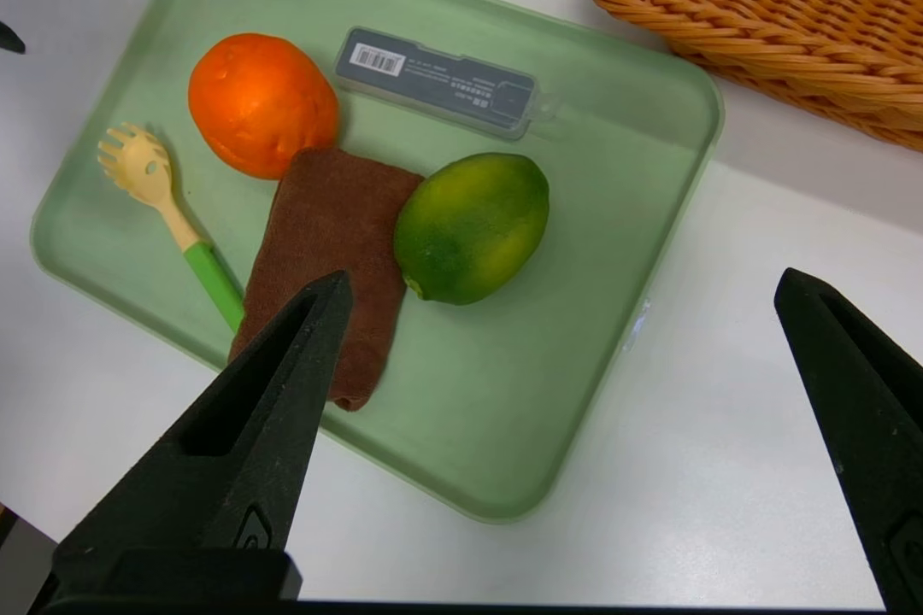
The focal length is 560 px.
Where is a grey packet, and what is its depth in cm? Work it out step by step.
Position in the image: (437, 83)
Edge pixels: (426, 112), (445, 52)
Apparent size = sqrt((445 - 426)^2 + (112 - 52)^2) = 63 px
Actual size: about 3.7 cm
Distance = focal length * actual size / apparent size = 560 * 3.7 / 63 = 32.9 cm
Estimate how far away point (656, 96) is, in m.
0.31
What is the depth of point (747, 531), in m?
0.27
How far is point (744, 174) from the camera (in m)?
0.30
